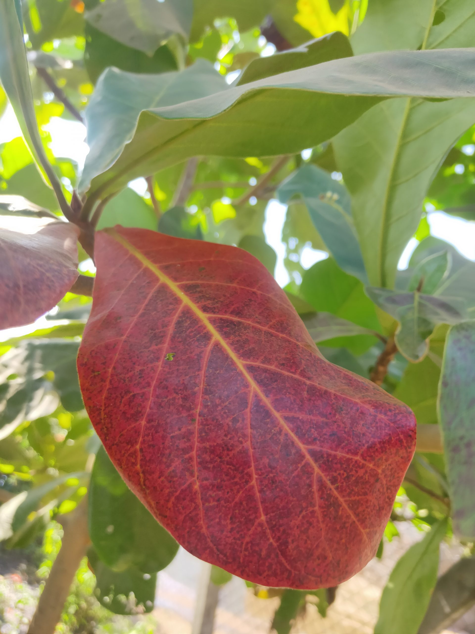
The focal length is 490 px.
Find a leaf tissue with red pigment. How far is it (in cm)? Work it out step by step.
Position in the image: (235, 414)
Edges: (95, 239), (362, 566)
Apparent size = √((362 − 95)² + (566 − 239)²) = 422 px
Physical size ≈ 16.9 cm
Distance = focal length × physical size / apparent size = 490 × 16.9 / 422 = 19.6 cm
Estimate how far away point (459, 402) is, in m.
0.240
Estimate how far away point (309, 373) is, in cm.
21.0
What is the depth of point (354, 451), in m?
0.189
